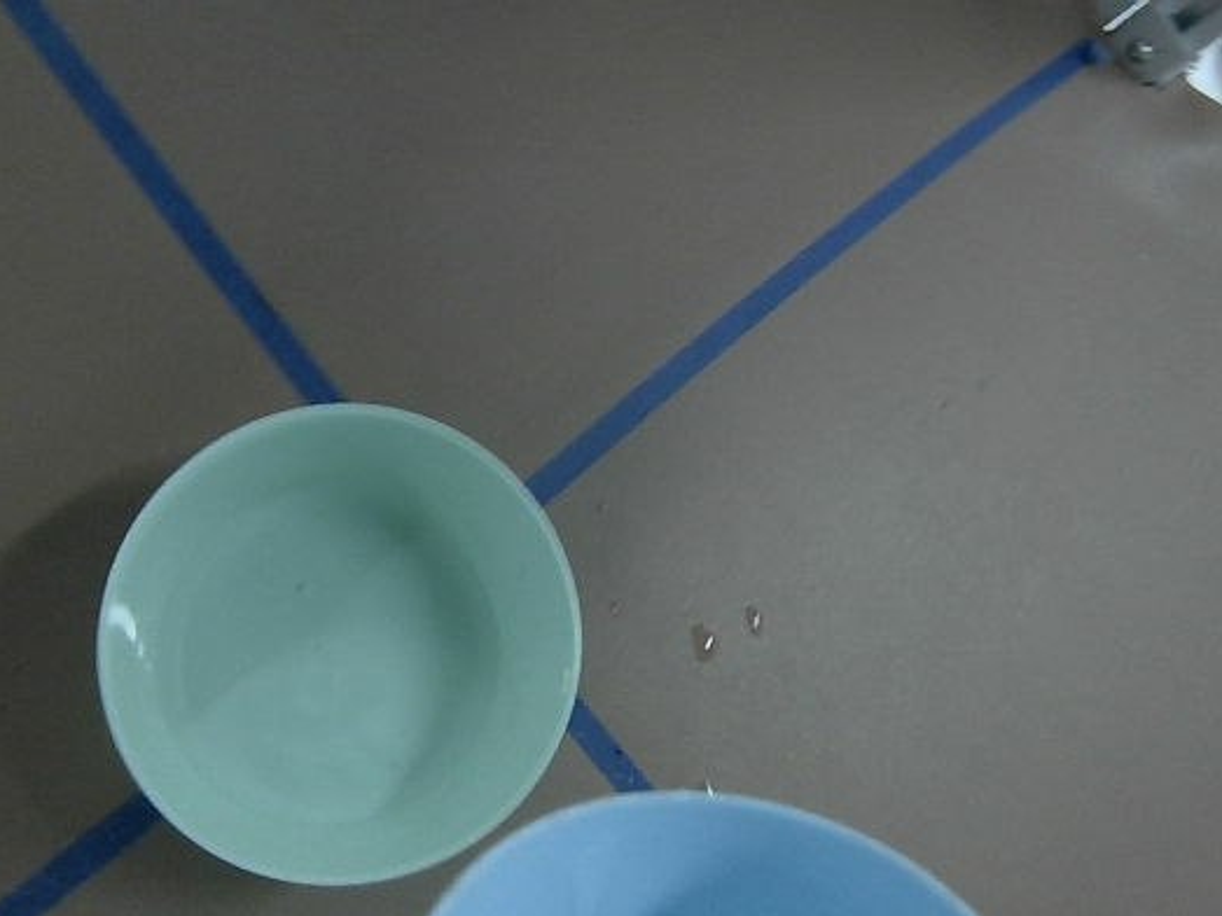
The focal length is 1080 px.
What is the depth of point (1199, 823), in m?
0.407
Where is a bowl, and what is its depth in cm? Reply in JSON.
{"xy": [339, 620], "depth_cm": 30.9}
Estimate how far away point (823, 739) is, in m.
0.359
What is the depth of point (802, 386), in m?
0.382
